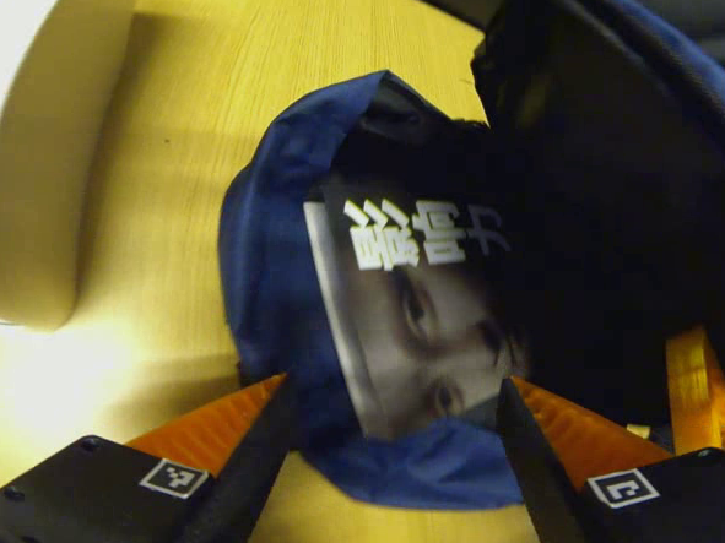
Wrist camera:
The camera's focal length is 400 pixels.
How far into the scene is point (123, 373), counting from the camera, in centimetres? From the viewpoint of this photo, point (123, 373) is 18.4 centimetres away.
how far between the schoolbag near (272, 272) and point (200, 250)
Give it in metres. The distance separating the schoolbag near (272, 272) and point (200, 250) is roughly 0.050 metres.
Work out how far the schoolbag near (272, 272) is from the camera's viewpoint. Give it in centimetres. Along the camera's viewing axis, the schoolbag near (272, 272) is 20.4 centimetres out.
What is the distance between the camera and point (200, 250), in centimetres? Point (200, 250) has a depth from the camera of 21.5 centimetres.
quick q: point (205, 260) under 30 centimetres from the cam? Yes.
